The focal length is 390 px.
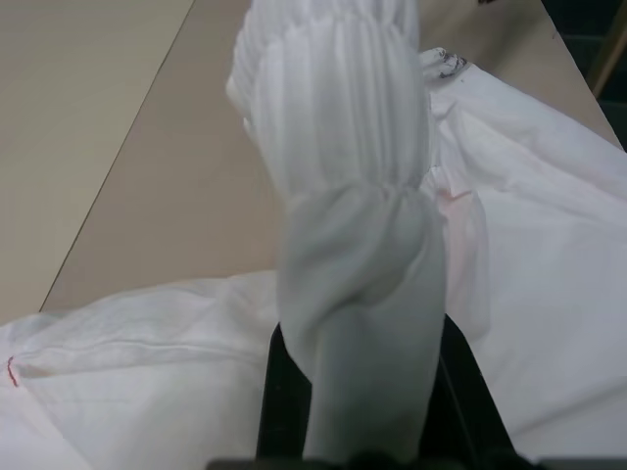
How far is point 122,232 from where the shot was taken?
0.274 meters

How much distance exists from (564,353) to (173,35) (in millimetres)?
470

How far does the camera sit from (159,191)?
29.1 cm

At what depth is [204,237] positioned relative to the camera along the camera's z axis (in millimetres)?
257

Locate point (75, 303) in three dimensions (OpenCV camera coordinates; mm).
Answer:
(-153, 45, 248)

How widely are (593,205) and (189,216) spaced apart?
9.95 inches

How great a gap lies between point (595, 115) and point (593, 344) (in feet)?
0.566

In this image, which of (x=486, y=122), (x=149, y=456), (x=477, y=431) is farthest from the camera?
(x=486, y=122)

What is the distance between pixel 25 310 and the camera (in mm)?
252

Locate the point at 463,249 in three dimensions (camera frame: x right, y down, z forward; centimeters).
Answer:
(8.6, 0.8, 21.6)

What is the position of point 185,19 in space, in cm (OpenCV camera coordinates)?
(-15.0, -25.7, 45.5)

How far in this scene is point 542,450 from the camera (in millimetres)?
156

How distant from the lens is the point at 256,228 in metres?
0.252

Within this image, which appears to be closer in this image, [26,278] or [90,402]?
[90,402]

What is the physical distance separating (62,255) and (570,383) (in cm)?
31.7

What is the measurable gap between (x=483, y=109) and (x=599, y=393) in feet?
0.508

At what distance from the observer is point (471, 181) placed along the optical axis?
21.0 cm

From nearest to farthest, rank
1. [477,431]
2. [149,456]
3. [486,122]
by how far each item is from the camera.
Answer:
[477,431], [149,456], [486,122]

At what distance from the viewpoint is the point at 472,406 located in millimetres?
61

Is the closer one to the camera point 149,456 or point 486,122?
point 149,456

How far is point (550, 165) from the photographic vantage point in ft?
0.771

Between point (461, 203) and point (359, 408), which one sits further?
point (461, 203)

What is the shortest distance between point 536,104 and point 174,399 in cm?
26.5
